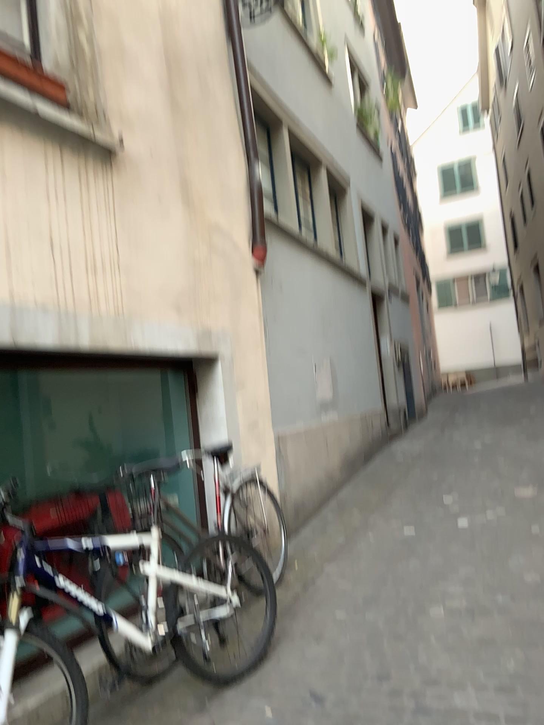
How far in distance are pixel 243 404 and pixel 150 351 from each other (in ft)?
3.55

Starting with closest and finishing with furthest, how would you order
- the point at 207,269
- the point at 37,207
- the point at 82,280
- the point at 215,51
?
the point at 37,207, the point at 82,280, the point at 207,269, the point at 215,51

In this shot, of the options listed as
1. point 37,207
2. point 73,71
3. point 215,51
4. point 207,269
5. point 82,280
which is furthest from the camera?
point 215,51

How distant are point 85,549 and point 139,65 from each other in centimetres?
271

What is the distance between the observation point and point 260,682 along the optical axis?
2.66 metres

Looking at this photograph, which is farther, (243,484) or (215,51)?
(215,51)

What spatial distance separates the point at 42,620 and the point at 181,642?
70cm

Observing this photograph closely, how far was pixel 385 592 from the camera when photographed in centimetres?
348

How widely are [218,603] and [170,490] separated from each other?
133 cm

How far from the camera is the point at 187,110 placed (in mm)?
4020

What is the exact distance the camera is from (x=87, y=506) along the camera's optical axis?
2832 mm

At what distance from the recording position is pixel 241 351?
4328 mm

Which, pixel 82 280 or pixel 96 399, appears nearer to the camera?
pixel 82 280

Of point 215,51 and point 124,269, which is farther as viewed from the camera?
point 215,51

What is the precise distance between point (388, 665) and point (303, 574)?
1.25 meters

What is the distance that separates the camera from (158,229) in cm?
354

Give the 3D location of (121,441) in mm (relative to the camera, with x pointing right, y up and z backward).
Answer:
(-1015, -546, -4086)

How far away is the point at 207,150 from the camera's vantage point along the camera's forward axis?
4.21 metres

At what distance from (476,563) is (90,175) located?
314 cm

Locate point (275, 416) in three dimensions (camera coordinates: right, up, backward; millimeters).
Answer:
(14, -441, -4801)

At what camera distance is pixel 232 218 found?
4480 mm

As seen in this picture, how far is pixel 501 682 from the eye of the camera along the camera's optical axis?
2459 millimetres

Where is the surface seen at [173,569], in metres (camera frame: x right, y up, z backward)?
(-0.54, -1.12, -3.28)
